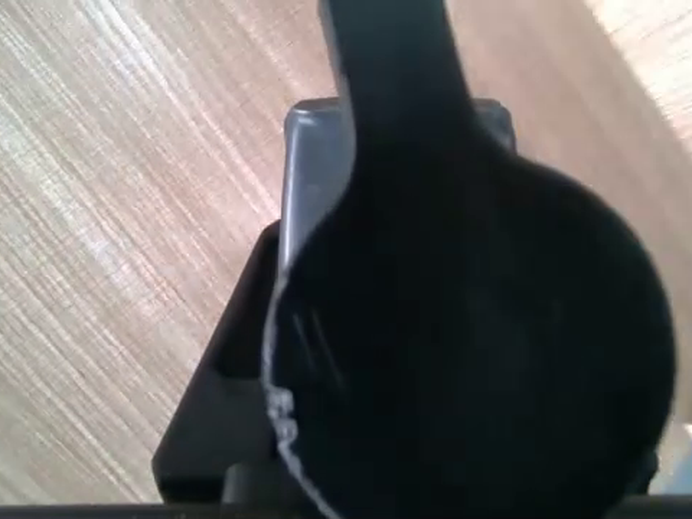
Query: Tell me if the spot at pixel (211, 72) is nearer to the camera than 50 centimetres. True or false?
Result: true
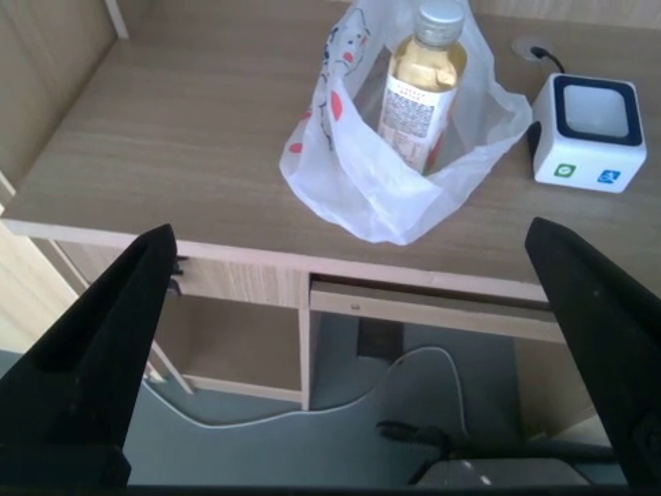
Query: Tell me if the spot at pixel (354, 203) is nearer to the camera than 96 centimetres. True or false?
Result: true
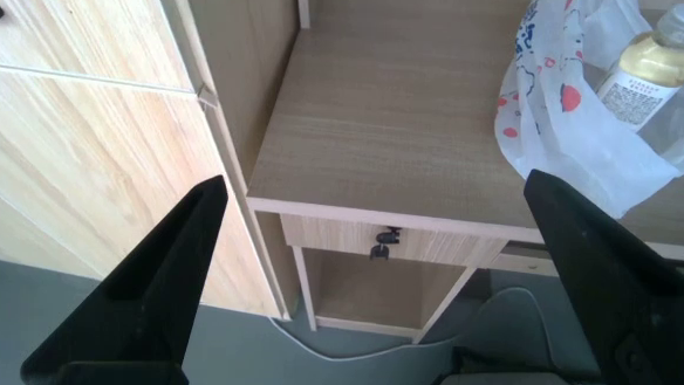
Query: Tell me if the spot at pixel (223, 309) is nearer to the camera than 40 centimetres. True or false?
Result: false
